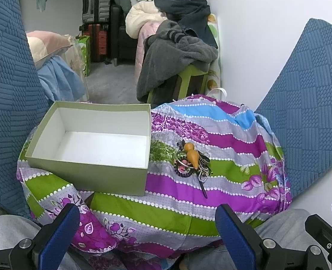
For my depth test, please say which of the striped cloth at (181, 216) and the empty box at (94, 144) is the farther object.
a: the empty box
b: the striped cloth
a
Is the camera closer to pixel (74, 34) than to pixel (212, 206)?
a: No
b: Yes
a
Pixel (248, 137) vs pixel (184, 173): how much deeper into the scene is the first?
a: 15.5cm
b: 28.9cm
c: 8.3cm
a
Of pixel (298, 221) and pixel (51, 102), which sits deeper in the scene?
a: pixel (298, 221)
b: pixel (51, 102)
b
